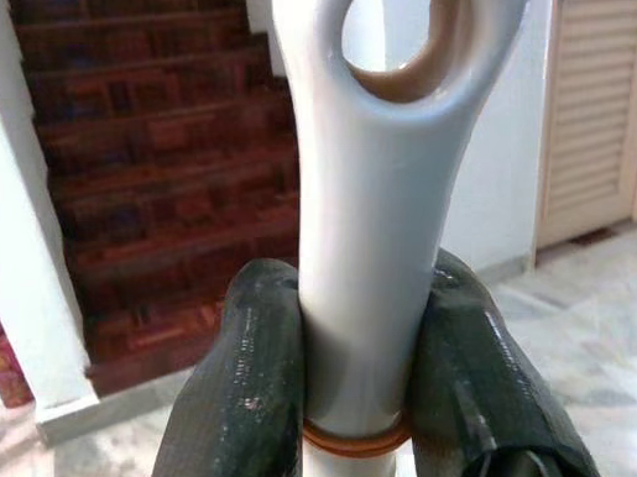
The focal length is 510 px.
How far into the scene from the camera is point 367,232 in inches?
2.59

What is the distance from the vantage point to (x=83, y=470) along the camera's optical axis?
1.156 meters

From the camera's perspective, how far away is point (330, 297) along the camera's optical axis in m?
0.073

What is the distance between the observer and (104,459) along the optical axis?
1.183 m

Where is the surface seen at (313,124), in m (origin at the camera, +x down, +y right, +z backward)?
(-0.014, -0.001, -0.062)

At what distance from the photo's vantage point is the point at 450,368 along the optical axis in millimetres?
65

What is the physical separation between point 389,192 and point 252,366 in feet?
0.092

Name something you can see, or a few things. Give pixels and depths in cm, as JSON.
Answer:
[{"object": "broom handle", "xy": [381, 171], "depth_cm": 6.2}]

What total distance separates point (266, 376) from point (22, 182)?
116.2 centimetres

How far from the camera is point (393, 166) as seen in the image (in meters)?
0.062

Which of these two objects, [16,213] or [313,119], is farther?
[16,213]

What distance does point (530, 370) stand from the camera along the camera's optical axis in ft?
0.216

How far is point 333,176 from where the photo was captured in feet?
0.210

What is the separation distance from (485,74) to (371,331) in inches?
1.50

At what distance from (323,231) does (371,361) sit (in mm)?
23

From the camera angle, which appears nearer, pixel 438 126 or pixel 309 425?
pixel 438 126

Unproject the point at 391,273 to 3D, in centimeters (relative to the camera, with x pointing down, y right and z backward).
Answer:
(0.5, 1.0, -6.9)
